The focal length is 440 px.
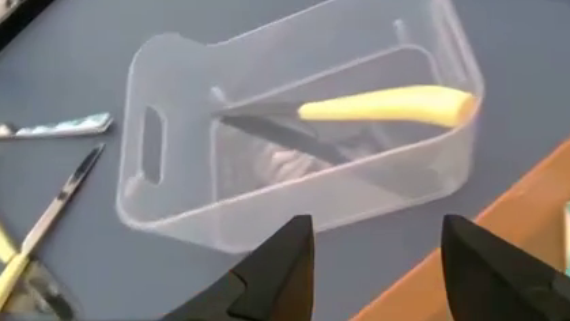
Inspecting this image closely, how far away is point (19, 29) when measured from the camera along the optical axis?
0.555m

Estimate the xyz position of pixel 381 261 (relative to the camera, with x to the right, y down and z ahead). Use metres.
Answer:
(0.057, 0.059, 0.250)

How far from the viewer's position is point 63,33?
51.6 centimetres

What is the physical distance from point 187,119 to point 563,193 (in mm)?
247

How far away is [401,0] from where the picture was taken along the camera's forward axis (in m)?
0.290

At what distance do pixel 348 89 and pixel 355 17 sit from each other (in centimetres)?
5.0

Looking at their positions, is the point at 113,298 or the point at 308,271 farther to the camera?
the point at 113,298

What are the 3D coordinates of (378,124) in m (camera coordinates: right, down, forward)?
(0.064, -0.024, 0.290)

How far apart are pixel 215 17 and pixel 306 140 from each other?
17.8 centimetres

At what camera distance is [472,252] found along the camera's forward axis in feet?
0.261

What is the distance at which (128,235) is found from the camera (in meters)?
0.342

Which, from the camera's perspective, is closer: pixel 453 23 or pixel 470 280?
pixel 470 280

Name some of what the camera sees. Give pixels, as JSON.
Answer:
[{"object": "clear tub", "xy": [298, 153]}]

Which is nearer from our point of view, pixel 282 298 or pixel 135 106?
pixel 282 298

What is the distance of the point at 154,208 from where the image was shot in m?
0.264

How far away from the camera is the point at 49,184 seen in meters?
0.407

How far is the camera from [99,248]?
1.145ft

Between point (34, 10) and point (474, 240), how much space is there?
1.994 feet
